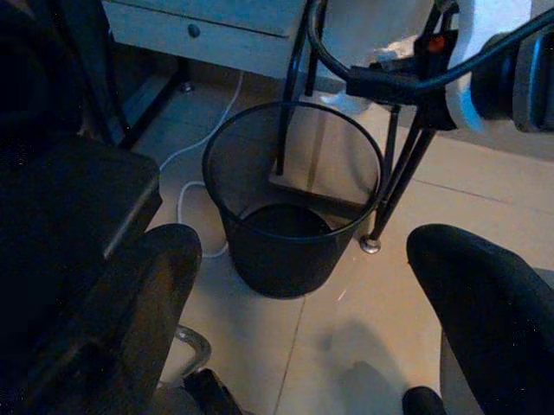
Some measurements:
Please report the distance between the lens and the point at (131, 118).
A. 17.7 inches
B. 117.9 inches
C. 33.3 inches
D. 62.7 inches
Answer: C
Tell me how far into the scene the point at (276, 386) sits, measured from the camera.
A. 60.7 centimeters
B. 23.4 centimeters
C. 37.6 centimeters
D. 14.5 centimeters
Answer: A
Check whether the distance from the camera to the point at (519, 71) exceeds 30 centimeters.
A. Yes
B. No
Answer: B
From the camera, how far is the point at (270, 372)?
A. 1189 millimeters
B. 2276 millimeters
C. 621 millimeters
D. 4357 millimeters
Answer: C
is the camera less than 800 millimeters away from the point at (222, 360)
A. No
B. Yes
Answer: B
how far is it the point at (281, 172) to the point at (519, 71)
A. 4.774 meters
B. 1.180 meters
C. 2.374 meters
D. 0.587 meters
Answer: D
